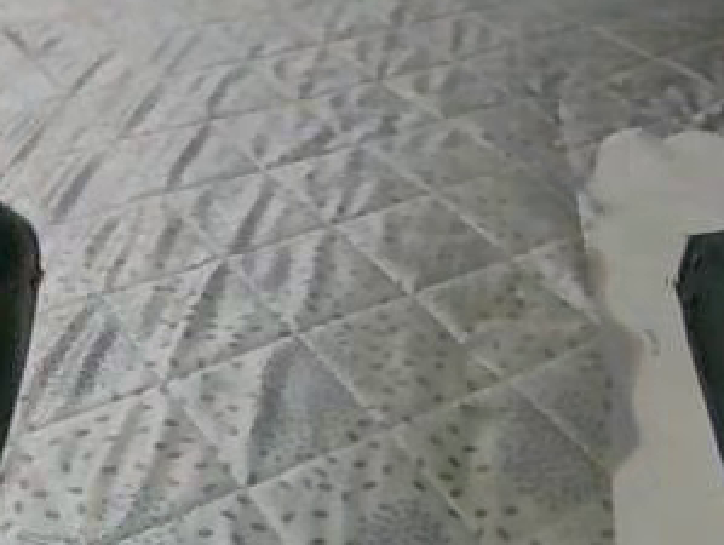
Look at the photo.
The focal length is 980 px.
Q1. What distance is point (x=468, y=59) from the camera at? A rough figure will do. Reply in plain English.
A1. The depth of point (x=468, y=59) is 102 cm.

Q2. Distance to point (x=526, y=214) exceeds distance to point (x=485, y=534) by how much? A rough figure will do. Reply in plain English.
A2. From the camera, point (x=526, y=214) is more distant than point (x=485, y=534) by 24 cm.

Q3. Can you measure point (x=49, y=187) to point (x=345, y=238)? A rough figure will do. Reply in plain English.
A3. The real-world distance between point (x=49, y=187) and point (x=345, y=238) is approximately 25 cm.

Q4. Which is further into the scene, point (x=354, y=509) or point (x=49, y=187)? Reply in plain English.
A4. Of point (x=354, y=509) and point (x=49, y=187), the one farther from the camera is point (x=49, y=187).

